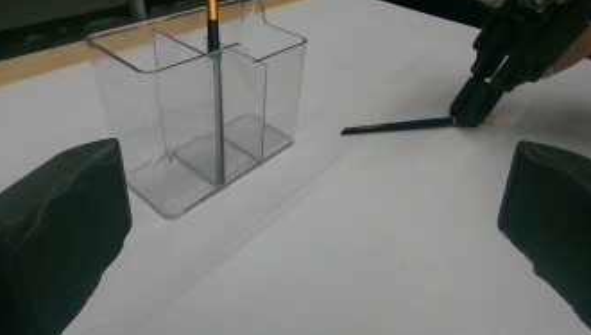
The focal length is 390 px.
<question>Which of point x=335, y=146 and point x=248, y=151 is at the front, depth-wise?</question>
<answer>point x=248, y=151</answer>
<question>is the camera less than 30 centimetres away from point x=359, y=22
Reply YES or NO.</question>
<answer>NO</answer>
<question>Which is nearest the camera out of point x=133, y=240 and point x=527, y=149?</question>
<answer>point x=527, y=149</answer>
